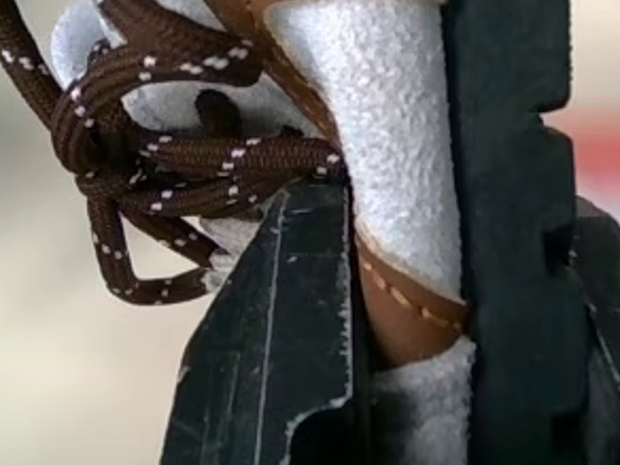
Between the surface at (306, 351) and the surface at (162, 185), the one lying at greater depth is the surface at (162, 185).
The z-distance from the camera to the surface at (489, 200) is 73 millimeters.
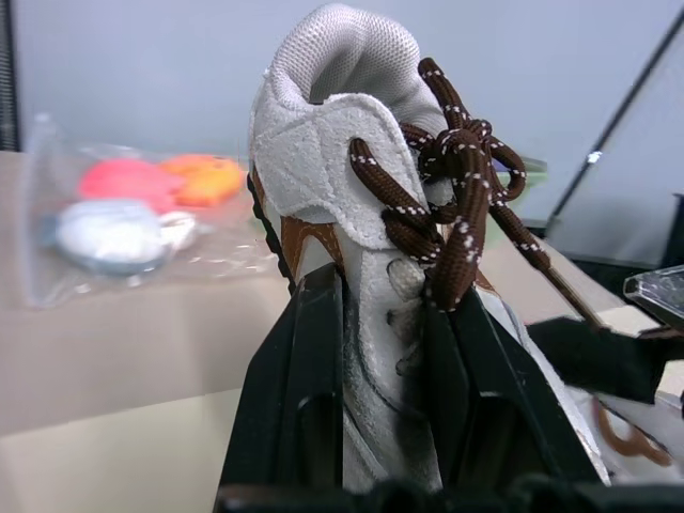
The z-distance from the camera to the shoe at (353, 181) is 83 millimeters.
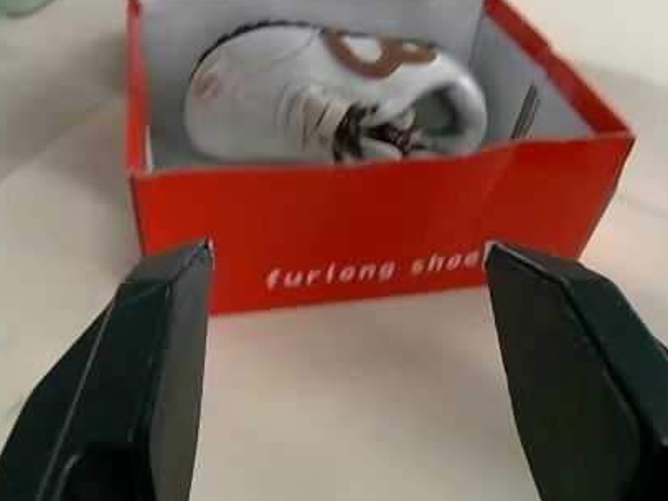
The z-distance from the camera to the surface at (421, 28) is 372 millimeters.
